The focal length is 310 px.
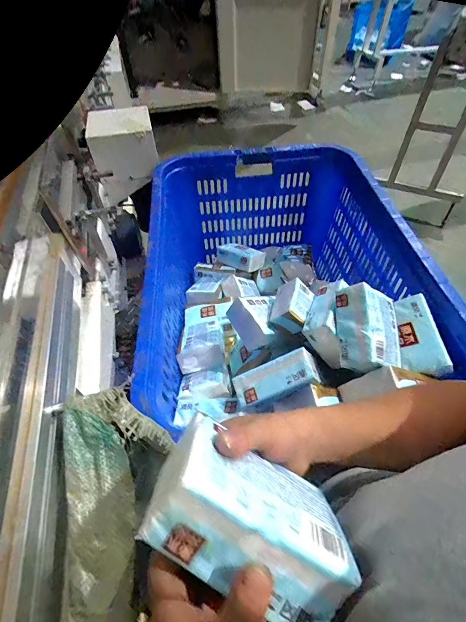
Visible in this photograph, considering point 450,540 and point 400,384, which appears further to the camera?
point 400,384

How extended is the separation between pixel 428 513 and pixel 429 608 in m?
0.043

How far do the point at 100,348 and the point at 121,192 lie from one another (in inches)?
19.48

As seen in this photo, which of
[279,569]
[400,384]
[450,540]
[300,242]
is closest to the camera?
[450,540]

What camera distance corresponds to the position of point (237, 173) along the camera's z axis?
827 millimetres

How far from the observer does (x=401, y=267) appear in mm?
590

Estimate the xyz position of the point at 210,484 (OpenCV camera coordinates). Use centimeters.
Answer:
(-1.3, 9.9, 17.8)

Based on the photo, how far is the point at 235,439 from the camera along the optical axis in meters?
0.214

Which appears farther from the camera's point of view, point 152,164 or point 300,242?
point 300,242

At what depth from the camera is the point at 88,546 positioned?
0.266 m

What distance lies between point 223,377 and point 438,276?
1.341ft

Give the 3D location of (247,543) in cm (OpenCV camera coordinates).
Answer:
(0.8, 13.2, 17.7)

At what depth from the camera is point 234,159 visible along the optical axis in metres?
0.801

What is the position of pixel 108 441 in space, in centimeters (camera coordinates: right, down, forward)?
(-12.2, 12.7, 30.4)

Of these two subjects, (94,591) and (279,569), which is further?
(94,591)

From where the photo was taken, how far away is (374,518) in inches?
8.34

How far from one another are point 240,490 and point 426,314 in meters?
0.413

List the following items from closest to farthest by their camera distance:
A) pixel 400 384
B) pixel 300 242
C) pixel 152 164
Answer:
pixel 400 384
pixel 152 164
pixel 300 242

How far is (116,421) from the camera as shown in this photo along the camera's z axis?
32.7 centimetres

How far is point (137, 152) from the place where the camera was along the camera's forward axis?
0.766 meters

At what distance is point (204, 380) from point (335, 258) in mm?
533

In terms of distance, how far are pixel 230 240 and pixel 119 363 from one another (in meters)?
0.552

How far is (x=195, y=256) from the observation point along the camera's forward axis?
0.925m
